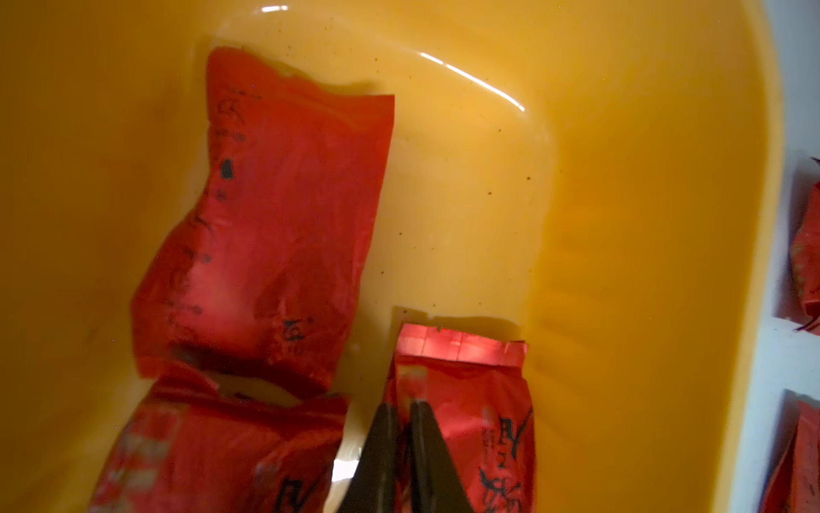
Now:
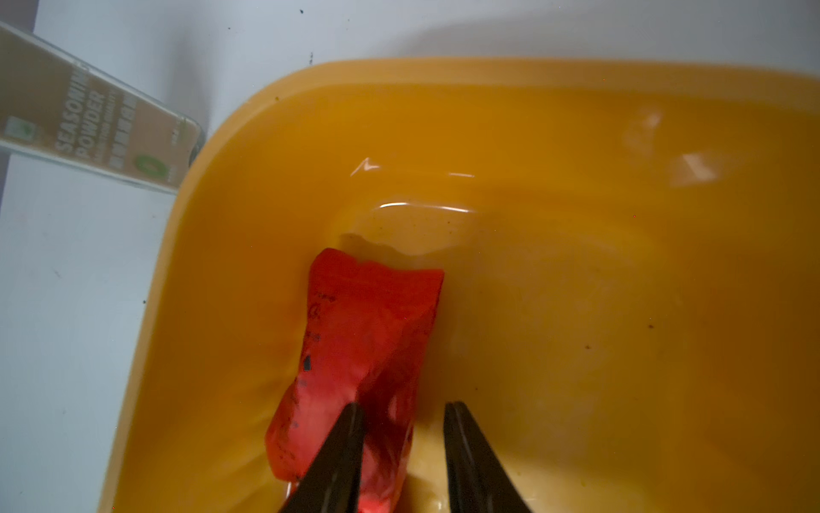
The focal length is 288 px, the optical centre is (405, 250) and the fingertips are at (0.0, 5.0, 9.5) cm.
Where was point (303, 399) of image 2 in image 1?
[220, 220]
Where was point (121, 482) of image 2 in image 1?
out of view
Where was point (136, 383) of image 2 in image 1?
out of view
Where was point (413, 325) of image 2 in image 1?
[370, 146]
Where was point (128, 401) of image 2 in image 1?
out of view
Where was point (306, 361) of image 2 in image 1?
[225, 166]
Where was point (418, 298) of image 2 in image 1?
[371, 118]
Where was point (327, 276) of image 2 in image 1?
[241, 72]
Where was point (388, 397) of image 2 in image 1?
[342, 228]
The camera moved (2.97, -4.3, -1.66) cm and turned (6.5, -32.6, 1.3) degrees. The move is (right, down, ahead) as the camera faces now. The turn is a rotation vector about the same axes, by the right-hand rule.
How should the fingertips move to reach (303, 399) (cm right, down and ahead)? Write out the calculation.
In image 1: (220, 220)
Lens distortion: small
Corrected for the turn = (220, 220) rotated by (-6.5, 32.6, -1.3) degrees = (405, 258)
Shift in y = 258 - 399 = -141 px
Pixels from centre = 258 - 250 = 8 px
Depth = (focal length · move down - pixels from centre · move ahead) / shift = (288 · (-4.3) - 8 · (-1.66)) / (-141) = (-1238.4 - (-13.28)) / (-141) = -1225.12 / (-141) = 8.7 cm
Right of the camera ≈ -3.1 cm
Down from the camera ≈ 4.2 cm
From the fingertips = (right, down, depth) - fingertips = (-3.1, 4.2, 8.7) - (0.0, 5.0, 9.5) = (-3.1, -0.8, -0.8) cm
Between the fingers? maybe
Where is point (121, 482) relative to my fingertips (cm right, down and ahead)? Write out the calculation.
In image 1: out of view, so can't triangulate
Estimated depth ≈ 8.3 cm
Right of the camera ≈ -8.3 cm
Down from the camera ≈ 6.3 cm
From the fingertips = (right, down, depth) - fingertips = (-8.3, 6.3, 8.3) - (0.0, 5.0, 9.5) = (-8.3, 1.3, -1.2) cm
Between the fingers? no
